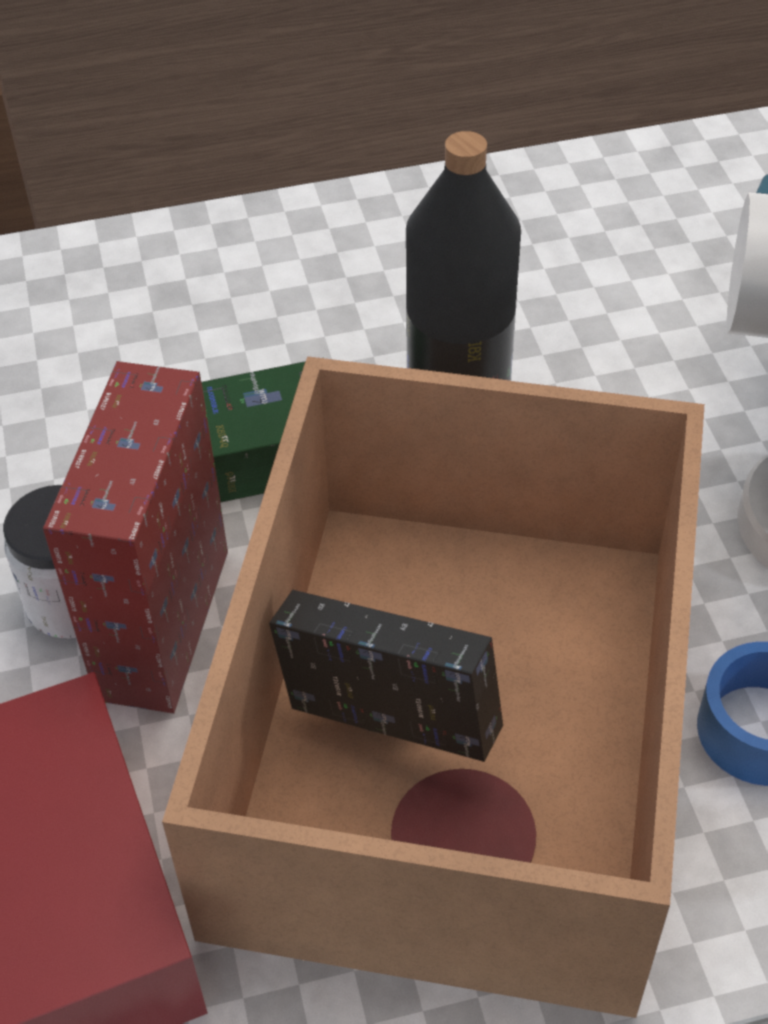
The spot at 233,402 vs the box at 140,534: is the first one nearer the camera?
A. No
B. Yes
A.
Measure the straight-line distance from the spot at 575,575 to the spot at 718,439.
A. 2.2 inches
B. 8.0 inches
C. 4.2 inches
B.
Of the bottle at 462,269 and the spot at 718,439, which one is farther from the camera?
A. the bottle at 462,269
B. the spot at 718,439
B.
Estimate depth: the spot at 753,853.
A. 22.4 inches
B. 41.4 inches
B.
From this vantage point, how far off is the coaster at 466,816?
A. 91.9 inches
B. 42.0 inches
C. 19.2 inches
B.
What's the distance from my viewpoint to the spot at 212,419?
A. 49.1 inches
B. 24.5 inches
A.
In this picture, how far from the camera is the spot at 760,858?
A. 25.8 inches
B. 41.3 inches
B.
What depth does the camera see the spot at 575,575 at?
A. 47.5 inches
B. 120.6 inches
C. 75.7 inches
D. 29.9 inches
A.
